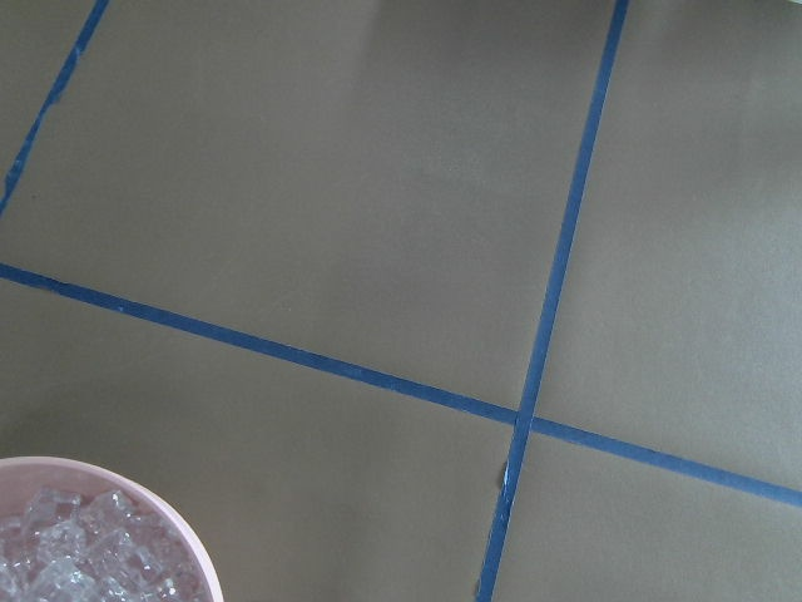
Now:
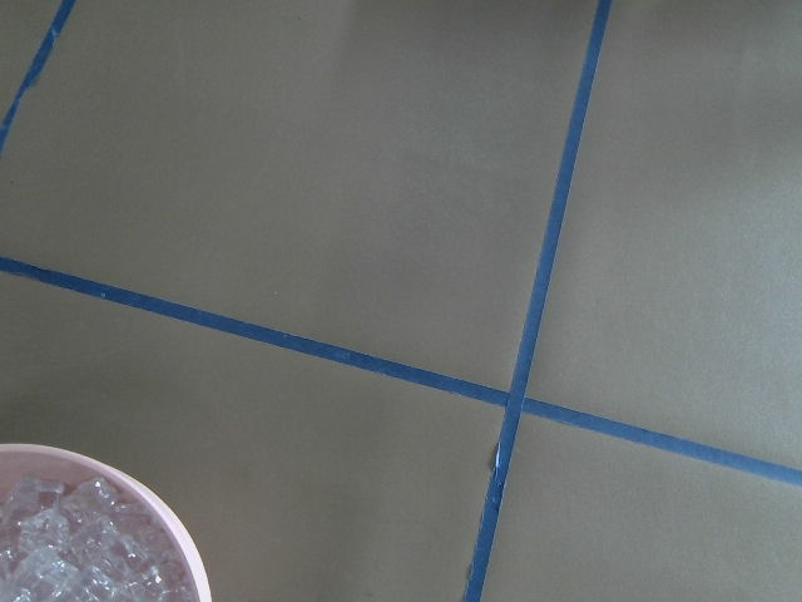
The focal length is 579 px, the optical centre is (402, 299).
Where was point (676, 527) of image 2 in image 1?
[681, 547]
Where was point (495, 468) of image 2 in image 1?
[503, 486]
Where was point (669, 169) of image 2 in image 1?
[677, 194]
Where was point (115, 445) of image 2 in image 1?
[131, 457]
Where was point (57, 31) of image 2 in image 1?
[80, 50]
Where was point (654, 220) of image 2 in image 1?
[662, 243]
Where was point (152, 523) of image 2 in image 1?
[167, 535]
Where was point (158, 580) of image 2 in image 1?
[172, 591]
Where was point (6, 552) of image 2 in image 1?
[25, 562]
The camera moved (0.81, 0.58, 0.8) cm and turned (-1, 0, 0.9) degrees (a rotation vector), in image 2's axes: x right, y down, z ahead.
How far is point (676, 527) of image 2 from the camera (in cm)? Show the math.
Same point in image 1: (681, 547)
Lens distortion: small
With the camera's turn undone = (681, 547) rotated by (1, 0, -0.9) degrees = (683, 531)
Shift in x = 683 - 676 = 7 px, too small to triangulate
Depth by eye ≈ 37.6 cm
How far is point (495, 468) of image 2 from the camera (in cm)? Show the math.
Same point in image 1: (503, 486)
Lens distortion: small
With the camera's turn undone = (503, 486) rotated by (1, 0, -0.9) degrees = (505, 473)
Shift in x = 505 - 495 = 10 px
Pixels from centre = 505 - 402 = 103 px
Depth = (focal length × move right - pixels from centre × move ahead) / shift = (579 × 0.81 - 103 × 0.8) / 10 = (468.99 - 82.4) / 10 = 386.59 / 10 = 38.7 cm
